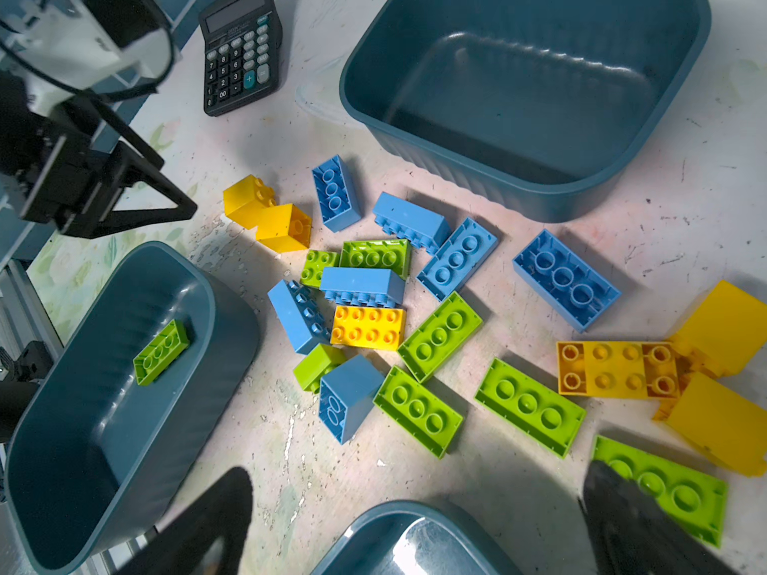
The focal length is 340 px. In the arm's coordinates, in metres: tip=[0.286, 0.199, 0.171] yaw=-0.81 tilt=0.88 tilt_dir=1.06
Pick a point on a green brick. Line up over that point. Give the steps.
Green brick: at (545, 415)
Spot straight below the gripper: (485, 446)
Error right in the picture ≈ 0.041 m
Error up in the picture ≈ 0.018 m
Picture right, in the arm's axes = (cos(yaw), sin(yaw)) = (cos(-0.81), sin(-0.81)) = (0.689, -0.724)
Picture up, in the arm's axes = (-sin(yaw), cos(yaw)) = (0.724, 0.689)
Move = error right × picture right + error up × picture up = 0.041 × (0.689, -0.724) + 0.018 × (0.724, 0.689) = (0.041, -0.017) m
New position = tip + move = (0.286, 0.199) + (0.041, -0.017) = (0.327, 0.182) m
Distance to move = √(0.041² + (-0.017)²) = 0.044 m
Lined up before the move (within 0.02 m)? 0.044 ≥ 0.02, so no
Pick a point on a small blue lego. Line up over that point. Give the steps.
Small blue lego: at (298, 313)
Spot straight below the gripper: (485, 446)
Error right in the picture ≈ -0.143 m
Error up in the picture ≈ 0.095 m
Picture right, in the arm's axes = (cos(yaw), sin(yaw)) = (cos(-0.81), sin(-0.81)) = (0.689, -0.724)
Picture up, in the arm's axes = (-sin(yaw), cos(yaw)) = (0.724, 0.689)
Move = error right × picture right + error up × picture up = -0.143 × (0.689, -0.724) + 0.095 × (0.724, 0.689) = (-0.030, 0.169) m
New position = tip + move = (0.286, 0.199) + (-0.030, 0.169) = (0.256, 0.368) m
Distance to move = √((-0.030)² + 0.169²) = 0.172 m
Lined up before the move (within 0.02 m)? 0.172 ≥ 0.02, so no
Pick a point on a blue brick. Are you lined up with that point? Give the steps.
Blue brick: at (565, 281)
Spot straight below the gripper: (485, 446)
Error right in the picture ≈ 0.065 m
Error up in the picture ≈ 0.101 m
Picture right, in the arm's axes = (cos(yaw), sin(yaw)) = (cos(-0.81), sin(-0.81)) = (0.689, -0.724)
Picture up, in the arm's axes = (-sin(yaw), cos(yaw)) = (0.724, 0.689)
Move = error right × picture right + error up × picture up = 0.065 × (0.689, -0.724) + 0.101 × (0.724, 0.689) = (0.118, 0.023) m
New position = tip + move = (0.286, 0.199) + (0.118, 0.023) = (0.404, 0.222) m
Distance to move = √(0.118² + 0.023²) = 0.120 m
Lined up (within 0.02 m)? 0.120 ≥ 0.02, so no
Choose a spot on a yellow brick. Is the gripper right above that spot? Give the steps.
Yellow brick: at (364, 327)
Spot straight below the gripper: (485, 446)
Error right in the picture ≈ -0.091 m
Error up in the picture ≈ 0.084 m
Picture right, in the arm's axes = (cos(yaw), sin(yaw)) = (cos(-0.81), sin(-0.81)) = (0.689, -0.724)
Picture up, in the arm's axes = (-sin(yaw), cos(yaw)) = (0.724, 0.689)
Move = error right × picture right + error up × picture up = -0.091 × (0.689, -0.724) + 0.084 × (0.724, 0.689) = (-0.002, 0.124) m
New position = tip + move = (0.286, 0.199) + (-0.002, 0.124) = (0.284, 0.323) m
Distance to move = √((-0.002)² + 0.124²) = 0.124 m
Lined up (within 0.02 m)? 0.124 ≥ 0.02, so no
